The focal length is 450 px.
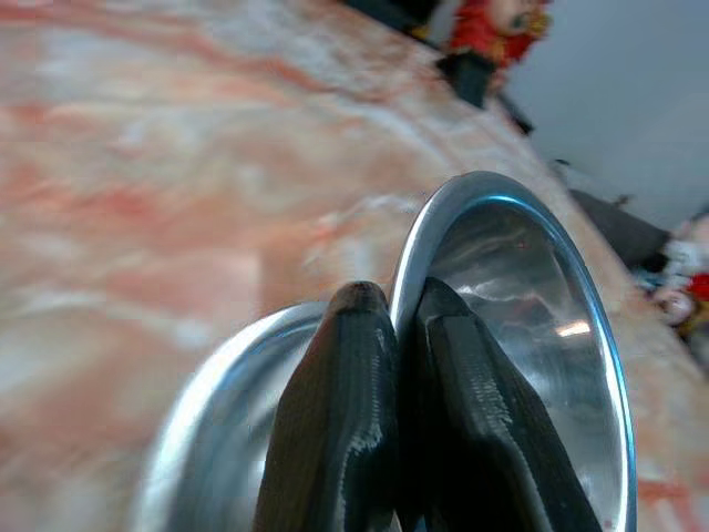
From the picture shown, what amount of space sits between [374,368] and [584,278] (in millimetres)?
133

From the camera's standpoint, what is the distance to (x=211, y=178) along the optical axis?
0.284 meters

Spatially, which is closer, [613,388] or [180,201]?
[613,388]

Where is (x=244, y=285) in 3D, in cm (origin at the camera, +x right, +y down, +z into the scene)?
(-6.1, 1.1, 23.9)

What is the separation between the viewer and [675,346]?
460 mm

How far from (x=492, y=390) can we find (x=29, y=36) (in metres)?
0.377

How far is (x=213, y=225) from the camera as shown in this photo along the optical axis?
25.8 cm

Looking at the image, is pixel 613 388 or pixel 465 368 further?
pixel 613 388

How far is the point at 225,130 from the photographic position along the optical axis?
329 mm

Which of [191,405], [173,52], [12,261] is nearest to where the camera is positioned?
[191,405]

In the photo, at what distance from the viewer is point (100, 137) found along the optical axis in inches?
10.38

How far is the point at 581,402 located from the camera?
0.544 feet

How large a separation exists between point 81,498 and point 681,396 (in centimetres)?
45.5

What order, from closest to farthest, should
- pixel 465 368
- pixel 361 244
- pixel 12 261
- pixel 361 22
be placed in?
pixel 465 368 < pixel 12 261 < pixel 361 244 < pixel 361 22

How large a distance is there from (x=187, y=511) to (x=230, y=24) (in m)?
0.475

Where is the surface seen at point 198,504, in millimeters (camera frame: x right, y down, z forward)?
(-48, 73, 134)

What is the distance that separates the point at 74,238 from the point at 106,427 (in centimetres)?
9.6

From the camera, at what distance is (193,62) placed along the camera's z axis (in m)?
0.375

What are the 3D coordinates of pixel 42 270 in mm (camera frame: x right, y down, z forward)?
(-137, 3, 193)

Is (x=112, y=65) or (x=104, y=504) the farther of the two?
(x=112, y=65)

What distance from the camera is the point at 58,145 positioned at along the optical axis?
24.4 centimetres

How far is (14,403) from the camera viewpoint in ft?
0.509

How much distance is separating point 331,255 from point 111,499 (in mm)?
176
